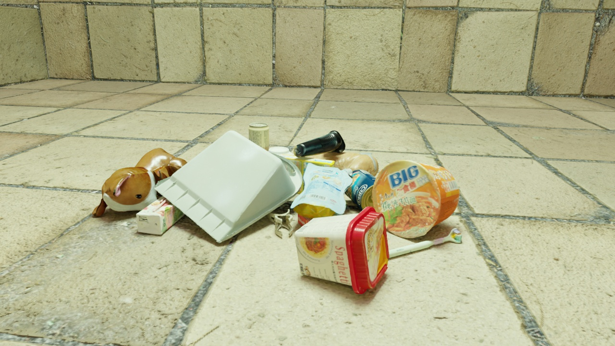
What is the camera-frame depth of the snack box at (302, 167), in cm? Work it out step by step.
Opposite edges: (278, 154), (334, 162)
Actual size across the view ≈ 13.6 cm
Size in the image = √((334 - 278)² + (162 - 154)²) = 57 px
Focal length ≈ 440 px
Depth = focal length · actual size / size in the image = 440 · 13.6 / 57 = 105.0 cm
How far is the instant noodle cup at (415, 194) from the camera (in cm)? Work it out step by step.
Opposite edges: (372, 199), (458, 199)
Actual size across the view ≈ 17.2 cm
Size in the image = 458 - 372 = 86 px
Depth = focal length · actual size / size in the image = 440 · 17.2 / 86 = 88.0 cm
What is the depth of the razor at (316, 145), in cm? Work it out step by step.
Opposite edges: (293, 150), (345, 145)
Actual size across the view ≈ 12.8 cm
Size in the image = √((345 - 293)² + (150 - 145)²) = 52 px
Depth = focal length · actual size / size in the image = 440 · 12.8 / 52 = 108.3 cm
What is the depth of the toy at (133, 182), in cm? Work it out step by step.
Opposite edges: (93, 215), (177, 157)
Actual size across the view ≈ 22.2 cm
Size in the image = √((177 - 93)² + (215 - 157)²) = 102 px
Depth = focal length · actual size / size in the image = 440 · 22.2 / 102 = 95.8 cm
